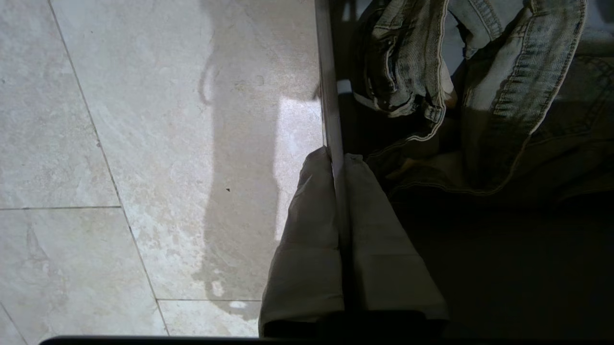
**Question:** Next: depth of pixel (184, 300) minus depth of pixel (116, 194). Measure in metres. Leave out the unit.
**Answer:** 0.086

**Question:** Next: depth of pixel (41, 212) minus depth of pixel (128, 49). Measure in metres. Leave out the unit.
**Answer:** 0.129

**Question:** How far away does pixel (156, 39) sit from the point where this was shot in metres? Leave out the unit.
**Answer:** 0.410

**Question:** Along the viewing direction, how far away is pixel (258, 29) in metres? Leave out the unit.
**Answer:** 0.394

**Question:** Could you work out the distance between pixel (230, 118) and pixel (184, 300) in metres? Leave out the unit.
**Answer:** 0.381

**Question:** Pixel (230, 118) — depth in metres? Leave out the unit.
**Answer:** 0.444

